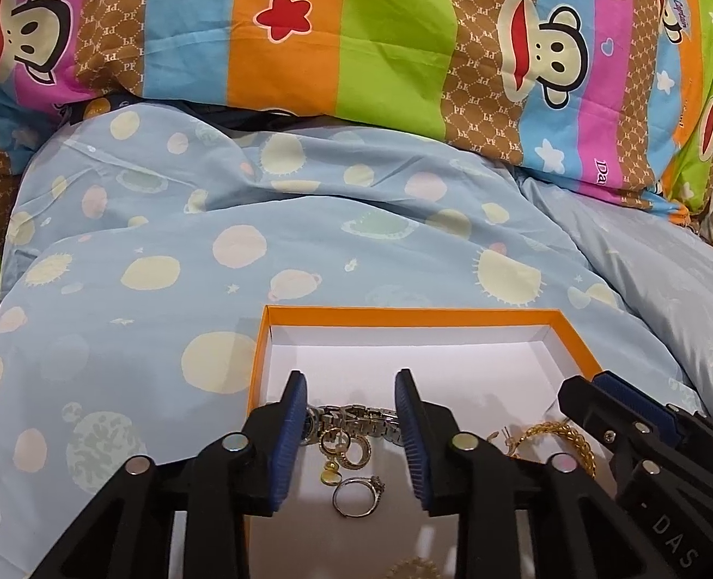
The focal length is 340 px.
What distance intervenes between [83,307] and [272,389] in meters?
0.17

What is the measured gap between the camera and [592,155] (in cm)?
46.4

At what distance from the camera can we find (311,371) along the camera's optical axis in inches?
7.28

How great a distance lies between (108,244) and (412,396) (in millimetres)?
321

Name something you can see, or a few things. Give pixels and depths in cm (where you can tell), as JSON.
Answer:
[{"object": "striped cartoon-monkey pillow", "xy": [295, 20], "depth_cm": 29.9}, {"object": "silver watch", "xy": [358, 417], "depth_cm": 15.9}, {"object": "silver ring", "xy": [358, 496]}]

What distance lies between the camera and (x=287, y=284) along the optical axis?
0.25 metres

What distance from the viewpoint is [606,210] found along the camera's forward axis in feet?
1.52

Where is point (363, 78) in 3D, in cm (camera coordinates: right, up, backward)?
(1.0, 26.0, -35.4)

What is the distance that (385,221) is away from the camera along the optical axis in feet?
1.03

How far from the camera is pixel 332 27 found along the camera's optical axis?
31.6 cm

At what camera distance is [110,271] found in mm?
230

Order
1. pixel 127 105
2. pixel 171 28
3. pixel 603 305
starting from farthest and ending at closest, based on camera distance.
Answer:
pixel 127 105
pixel 171 28
pixel 603 305

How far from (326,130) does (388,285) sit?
0.786ft

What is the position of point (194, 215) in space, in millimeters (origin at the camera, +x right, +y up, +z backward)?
(-160, 73, -298)

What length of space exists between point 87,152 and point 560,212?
0.66 meters

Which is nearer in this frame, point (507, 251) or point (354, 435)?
point (354, 435)

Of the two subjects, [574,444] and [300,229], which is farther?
[300,229]

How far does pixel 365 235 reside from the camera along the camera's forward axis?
11.72 inches
